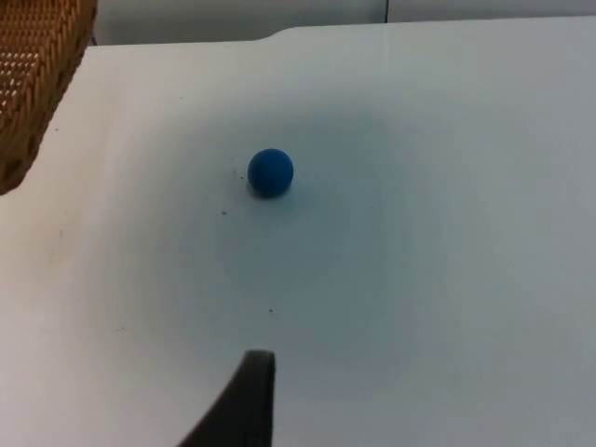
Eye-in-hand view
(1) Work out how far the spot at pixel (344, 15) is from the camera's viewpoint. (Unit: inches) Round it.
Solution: Close to 30 in.
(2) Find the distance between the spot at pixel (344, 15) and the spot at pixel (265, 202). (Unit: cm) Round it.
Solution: Just about 37 cm.
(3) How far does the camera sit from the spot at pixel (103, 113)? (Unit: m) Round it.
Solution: I'd say 0.62 m.
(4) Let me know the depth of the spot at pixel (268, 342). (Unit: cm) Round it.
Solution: The camera is 42 cm from the spot at pixel (268, 342).
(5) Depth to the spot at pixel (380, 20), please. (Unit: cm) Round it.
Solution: About 76 cm.
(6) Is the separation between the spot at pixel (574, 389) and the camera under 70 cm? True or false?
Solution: True
